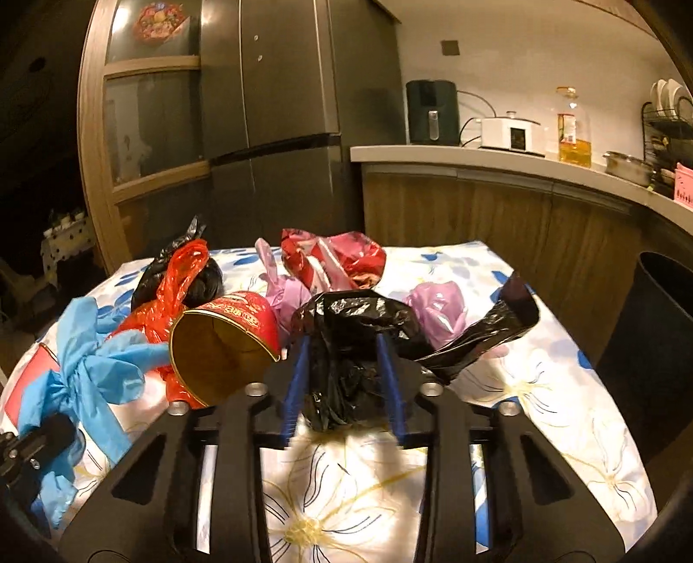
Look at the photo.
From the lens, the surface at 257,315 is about 145 mm away.
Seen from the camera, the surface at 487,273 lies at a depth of 320 mm.
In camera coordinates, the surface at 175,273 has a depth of 173 mm.
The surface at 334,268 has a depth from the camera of 220 mm.
